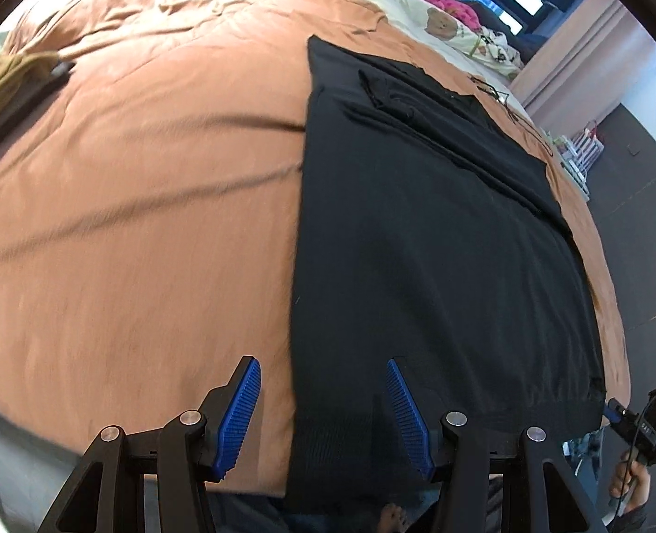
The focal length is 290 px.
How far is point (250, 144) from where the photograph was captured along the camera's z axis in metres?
0.211

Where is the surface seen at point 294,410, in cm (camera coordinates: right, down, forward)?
(-1.7, 7.5, 13.7)

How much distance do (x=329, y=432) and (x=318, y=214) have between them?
0.137m

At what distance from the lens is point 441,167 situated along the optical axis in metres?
0.304

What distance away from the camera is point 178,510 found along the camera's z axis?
3.7 centimetres

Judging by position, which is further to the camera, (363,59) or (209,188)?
(363,59)

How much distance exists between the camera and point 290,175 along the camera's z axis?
21.0 cm

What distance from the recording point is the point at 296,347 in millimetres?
148

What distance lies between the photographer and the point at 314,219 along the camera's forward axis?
19.0 centimetres

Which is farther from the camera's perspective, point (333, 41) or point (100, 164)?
point (333, 41)

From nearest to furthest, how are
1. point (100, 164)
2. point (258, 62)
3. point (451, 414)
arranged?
point (451, 414)
point (100, 164)
point (258, 62)

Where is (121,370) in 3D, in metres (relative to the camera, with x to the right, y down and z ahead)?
(-0.104, 0.051, 0.110)

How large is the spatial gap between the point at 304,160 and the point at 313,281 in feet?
0.349

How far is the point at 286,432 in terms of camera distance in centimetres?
13.0

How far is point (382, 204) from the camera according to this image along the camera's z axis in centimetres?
21.6

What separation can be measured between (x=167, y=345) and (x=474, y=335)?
7.88 inches

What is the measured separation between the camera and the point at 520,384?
186 mm

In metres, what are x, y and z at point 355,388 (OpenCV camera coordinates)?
(0.015, 0.067, 0.147)

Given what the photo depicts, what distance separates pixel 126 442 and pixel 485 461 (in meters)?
0.102

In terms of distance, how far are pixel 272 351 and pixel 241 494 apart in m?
0.081

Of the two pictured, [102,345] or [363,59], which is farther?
[363,59]

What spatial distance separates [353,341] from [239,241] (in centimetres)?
9.0

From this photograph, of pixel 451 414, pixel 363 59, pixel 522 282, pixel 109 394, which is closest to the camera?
pixel 451 414
